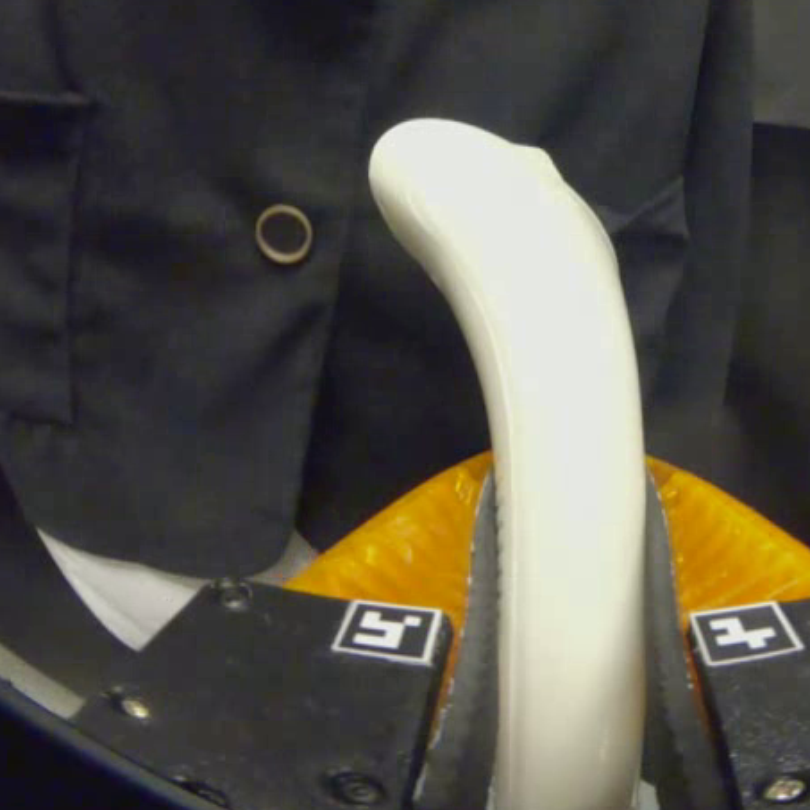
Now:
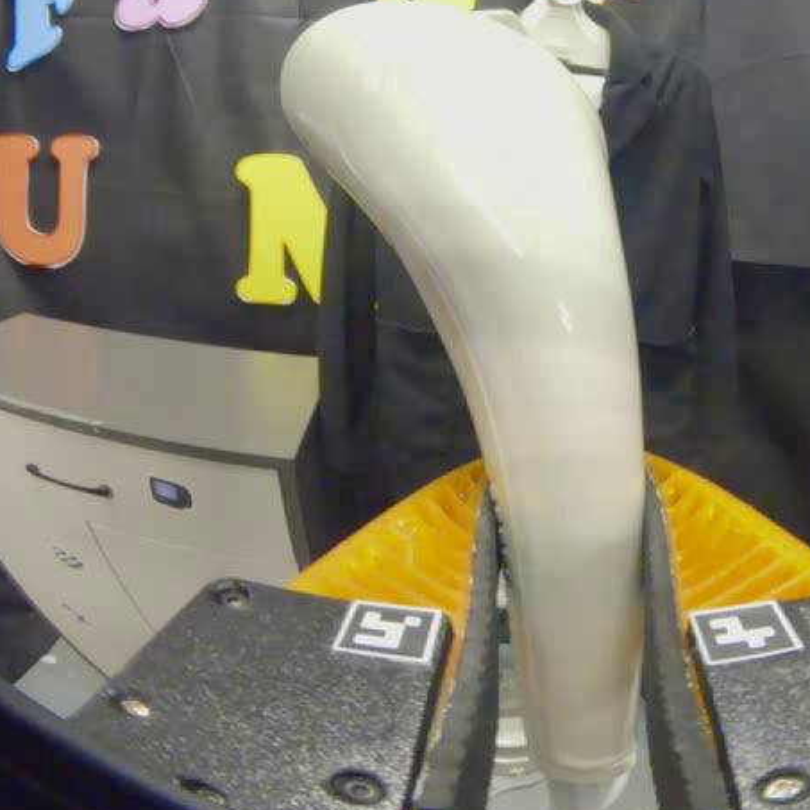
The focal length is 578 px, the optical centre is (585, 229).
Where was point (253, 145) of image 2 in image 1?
out of view
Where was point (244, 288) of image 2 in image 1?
hidden
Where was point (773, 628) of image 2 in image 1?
on the gripper
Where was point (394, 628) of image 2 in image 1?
on the gripper
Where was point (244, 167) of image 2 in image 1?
out of view
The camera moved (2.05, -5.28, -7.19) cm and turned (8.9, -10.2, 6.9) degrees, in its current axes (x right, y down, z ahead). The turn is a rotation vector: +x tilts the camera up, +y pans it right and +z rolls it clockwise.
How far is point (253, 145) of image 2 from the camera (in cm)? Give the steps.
Same point in image 1: out of view, so can't triangulate
Depth by eye ≈ 64.0 cm
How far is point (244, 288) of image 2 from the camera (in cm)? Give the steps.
Same point in image 1: hidden, so can't triangulate
Depth by eye ≈ 64.4 cm
